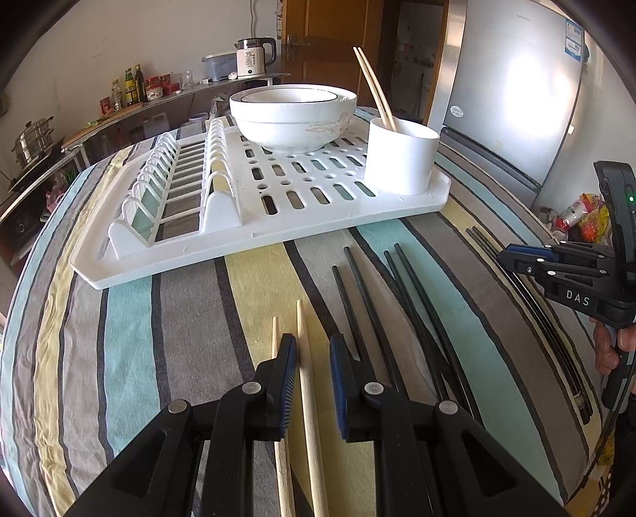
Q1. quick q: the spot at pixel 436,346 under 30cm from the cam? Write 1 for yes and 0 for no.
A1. 1

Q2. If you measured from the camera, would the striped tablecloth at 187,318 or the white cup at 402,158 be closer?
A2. striped tablecloth

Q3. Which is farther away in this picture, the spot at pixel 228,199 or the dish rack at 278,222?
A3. dish rack at 278,222

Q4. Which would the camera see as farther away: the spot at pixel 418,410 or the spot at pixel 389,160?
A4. spot at pixel 389,160

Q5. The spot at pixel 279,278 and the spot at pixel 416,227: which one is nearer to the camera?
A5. spot at pixel 279,278

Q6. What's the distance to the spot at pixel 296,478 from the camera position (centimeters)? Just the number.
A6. 8.6

